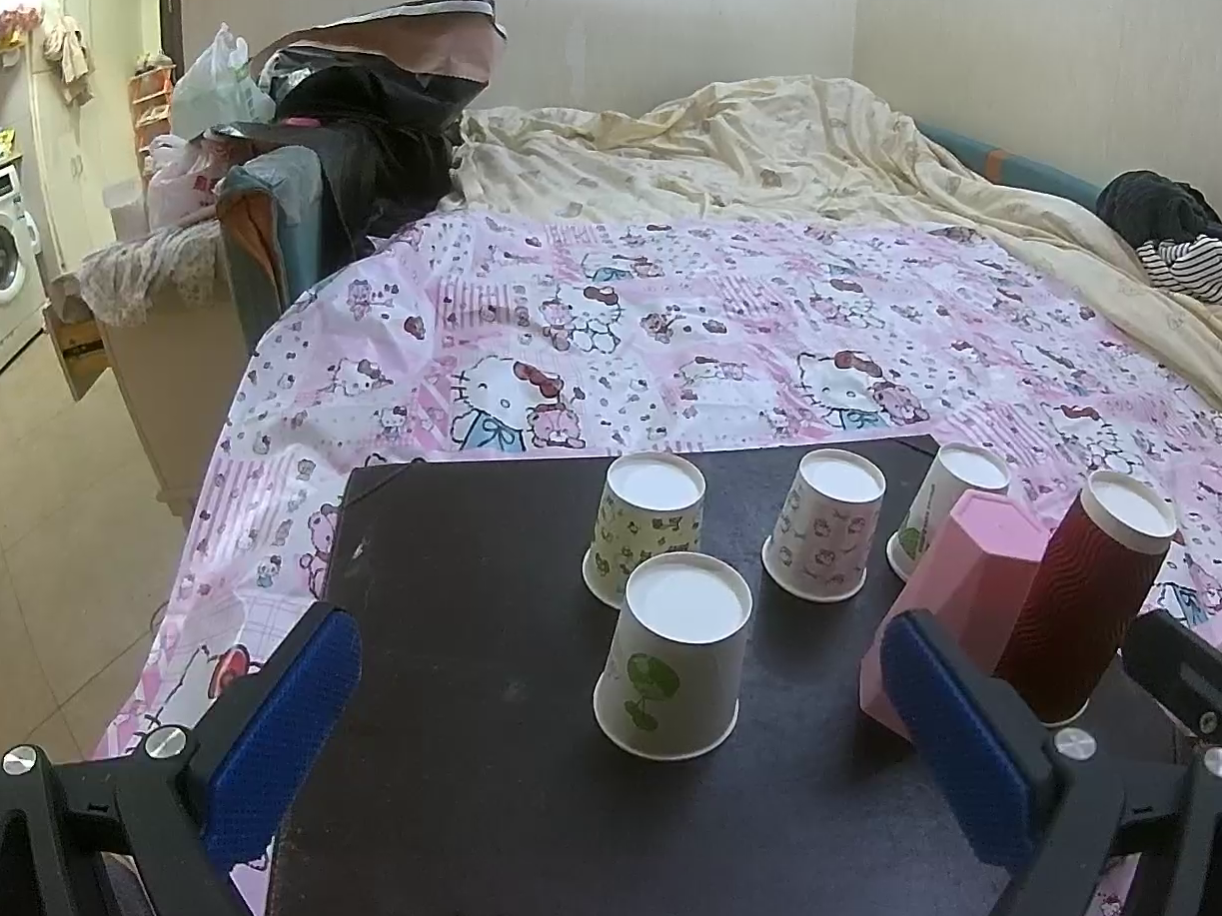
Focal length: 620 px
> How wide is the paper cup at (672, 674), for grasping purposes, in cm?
approx. 5.5 cm
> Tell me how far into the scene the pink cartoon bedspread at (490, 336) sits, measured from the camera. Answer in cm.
approx. 62.3 cm
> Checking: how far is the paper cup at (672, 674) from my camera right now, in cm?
approx. 23.3 cm
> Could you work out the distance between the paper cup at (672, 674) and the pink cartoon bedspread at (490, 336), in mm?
approx. 464 mm
